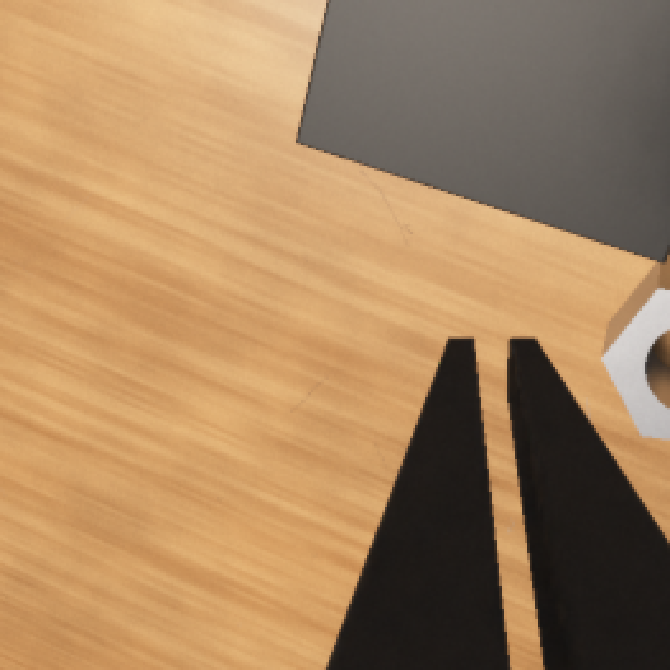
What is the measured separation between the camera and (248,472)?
13.45 inches

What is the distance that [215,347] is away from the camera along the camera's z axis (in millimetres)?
326

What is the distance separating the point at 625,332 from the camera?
26.7cm

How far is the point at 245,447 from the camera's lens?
0.34 m

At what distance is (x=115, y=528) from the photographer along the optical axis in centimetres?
36.5

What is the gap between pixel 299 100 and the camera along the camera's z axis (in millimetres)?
288

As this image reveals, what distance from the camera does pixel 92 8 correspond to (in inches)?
11.56

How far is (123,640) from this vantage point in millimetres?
384

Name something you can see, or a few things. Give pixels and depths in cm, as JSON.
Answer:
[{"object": "box", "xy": [528, 49], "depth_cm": 23.4}]
